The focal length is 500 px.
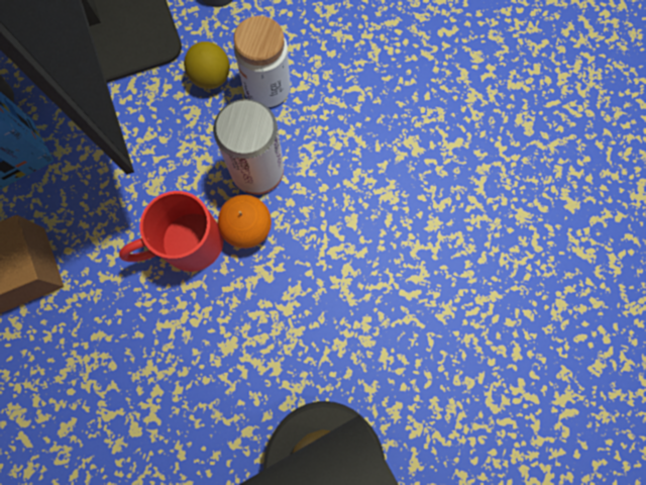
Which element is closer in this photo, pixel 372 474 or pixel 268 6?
pixel 372 474

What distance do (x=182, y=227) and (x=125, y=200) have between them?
0.08 m

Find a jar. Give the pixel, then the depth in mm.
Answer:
[262, 60], 544 mm

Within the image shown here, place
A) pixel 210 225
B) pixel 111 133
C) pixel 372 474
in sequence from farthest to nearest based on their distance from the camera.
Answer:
pixel 210 225, pixel 111 133, pixel 372 474

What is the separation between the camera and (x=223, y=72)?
0.61m

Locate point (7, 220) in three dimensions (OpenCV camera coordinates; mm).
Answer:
(-345, -24, 544)

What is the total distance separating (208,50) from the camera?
60.1cm

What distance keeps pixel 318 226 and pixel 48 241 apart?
0.32 meters

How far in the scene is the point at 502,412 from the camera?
56.5cm

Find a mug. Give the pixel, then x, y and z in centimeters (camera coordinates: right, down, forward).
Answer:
(177, 232), at (-17.6, -1.2, 60.1)

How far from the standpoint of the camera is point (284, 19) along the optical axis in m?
0.68

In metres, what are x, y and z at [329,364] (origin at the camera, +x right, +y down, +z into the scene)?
(0.008, 0.140, 0.573)

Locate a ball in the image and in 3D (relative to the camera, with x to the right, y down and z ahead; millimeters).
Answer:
(207,65), at (-139, -214, 600)

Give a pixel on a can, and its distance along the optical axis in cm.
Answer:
(249, 146), 50.2 cm

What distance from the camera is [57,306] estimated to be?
1.911ft

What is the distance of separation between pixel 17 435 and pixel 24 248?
0.21 m

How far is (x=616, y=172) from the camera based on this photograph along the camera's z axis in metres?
0.63

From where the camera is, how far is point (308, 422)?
1.723ft

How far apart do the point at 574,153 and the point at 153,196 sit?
536mm

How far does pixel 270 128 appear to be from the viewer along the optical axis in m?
0.51

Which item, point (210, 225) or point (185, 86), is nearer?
point (210, 225)
